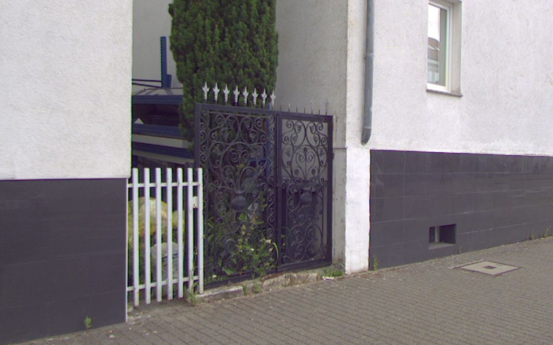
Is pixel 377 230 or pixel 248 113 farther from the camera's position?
pixel 377 230

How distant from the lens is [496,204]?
8560 millimetres

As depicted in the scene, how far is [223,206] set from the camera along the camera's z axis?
5513 mm

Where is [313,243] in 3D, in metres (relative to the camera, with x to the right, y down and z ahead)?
(0.48, 0.88, 6.71)

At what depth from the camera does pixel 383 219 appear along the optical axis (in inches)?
262

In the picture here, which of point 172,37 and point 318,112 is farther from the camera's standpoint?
point 318,112

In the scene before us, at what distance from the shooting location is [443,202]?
755cm

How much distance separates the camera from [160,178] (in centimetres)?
481

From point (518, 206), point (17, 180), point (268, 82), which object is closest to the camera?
point (17, 180)

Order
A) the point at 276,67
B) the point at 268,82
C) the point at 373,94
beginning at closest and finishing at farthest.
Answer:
the point at 276,67 < the point at 373,94 < the point at 268,82

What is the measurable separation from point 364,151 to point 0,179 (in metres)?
4.05

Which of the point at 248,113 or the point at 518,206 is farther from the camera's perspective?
the point at 518,206

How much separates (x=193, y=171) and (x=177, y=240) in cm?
86

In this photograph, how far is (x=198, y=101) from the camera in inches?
200

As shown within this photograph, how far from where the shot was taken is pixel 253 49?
5.68 m

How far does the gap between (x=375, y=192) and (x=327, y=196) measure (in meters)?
0.61

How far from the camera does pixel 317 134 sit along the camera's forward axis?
665 centimetres

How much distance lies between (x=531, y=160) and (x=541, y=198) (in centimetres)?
79

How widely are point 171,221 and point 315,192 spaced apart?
203cm

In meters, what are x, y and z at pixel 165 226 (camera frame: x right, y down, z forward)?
(-1.04, 0.49, 5.00)

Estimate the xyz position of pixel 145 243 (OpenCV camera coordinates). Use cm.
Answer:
(-131, 69, 534)

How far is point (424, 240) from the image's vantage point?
23.8 feet

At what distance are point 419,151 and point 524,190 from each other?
10.6 ft
